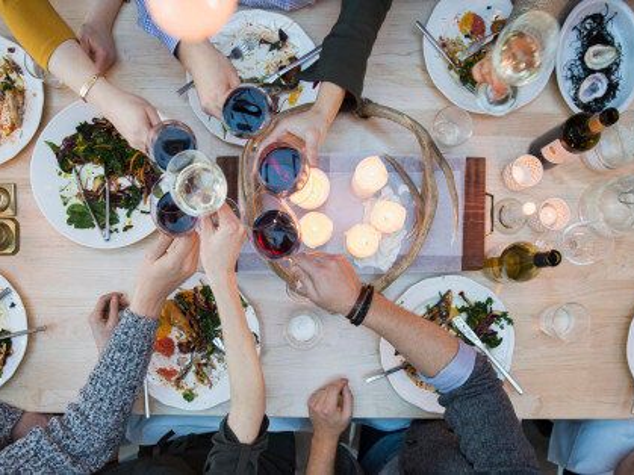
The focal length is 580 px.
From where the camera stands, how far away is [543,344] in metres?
1.64

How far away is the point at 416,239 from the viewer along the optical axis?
1.48 meters

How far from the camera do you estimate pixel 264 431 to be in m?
1.44

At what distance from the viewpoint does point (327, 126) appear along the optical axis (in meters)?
1.49

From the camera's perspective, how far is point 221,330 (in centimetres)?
150

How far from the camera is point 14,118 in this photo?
162cm

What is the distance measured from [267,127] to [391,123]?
14.8 inches

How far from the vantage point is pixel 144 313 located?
1.44 meters

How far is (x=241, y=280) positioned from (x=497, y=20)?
1.01 m

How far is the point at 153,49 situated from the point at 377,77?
2.09 ft

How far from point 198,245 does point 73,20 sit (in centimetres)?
79

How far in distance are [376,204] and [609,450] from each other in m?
1.17

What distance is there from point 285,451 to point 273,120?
3.23 feet

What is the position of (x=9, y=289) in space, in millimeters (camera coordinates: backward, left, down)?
(-1623, 850, 145)

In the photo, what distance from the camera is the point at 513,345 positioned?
1.62 meters

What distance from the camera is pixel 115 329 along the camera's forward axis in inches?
57.0

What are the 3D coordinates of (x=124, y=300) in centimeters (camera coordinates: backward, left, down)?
(-162, 53, 17)

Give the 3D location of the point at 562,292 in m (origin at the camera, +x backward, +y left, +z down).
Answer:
(-1.63, -0.70, 0.16)
